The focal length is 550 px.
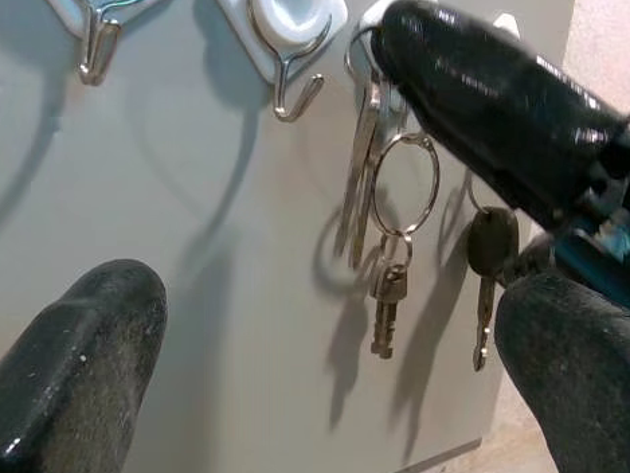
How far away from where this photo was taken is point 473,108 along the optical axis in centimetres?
14.0

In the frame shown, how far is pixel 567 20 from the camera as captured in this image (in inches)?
11.15

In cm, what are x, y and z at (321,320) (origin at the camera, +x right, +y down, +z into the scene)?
(0.3, 3.3, 21.6)

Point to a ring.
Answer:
(403, 186)

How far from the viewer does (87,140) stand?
0.147m

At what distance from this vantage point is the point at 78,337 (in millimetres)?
68

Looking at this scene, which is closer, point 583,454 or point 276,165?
point 583,454

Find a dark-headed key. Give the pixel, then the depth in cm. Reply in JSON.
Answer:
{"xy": [486, 247], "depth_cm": 25.4}

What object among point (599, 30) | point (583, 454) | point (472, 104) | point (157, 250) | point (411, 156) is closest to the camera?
point (583, 454)

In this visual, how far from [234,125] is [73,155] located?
51 mm

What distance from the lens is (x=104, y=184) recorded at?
152 mm

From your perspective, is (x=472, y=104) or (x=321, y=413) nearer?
(x=472, y=104)

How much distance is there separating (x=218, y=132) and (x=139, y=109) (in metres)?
0.026

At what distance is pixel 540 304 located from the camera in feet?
0.297

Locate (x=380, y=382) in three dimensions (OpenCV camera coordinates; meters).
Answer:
(0.030, 0.066, 0.248)

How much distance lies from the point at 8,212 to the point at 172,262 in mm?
50

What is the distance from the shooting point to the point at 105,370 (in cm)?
7.2

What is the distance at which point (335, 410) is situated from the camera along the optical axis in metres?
0.233

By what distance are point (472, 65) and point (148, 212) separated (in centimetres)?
10.0
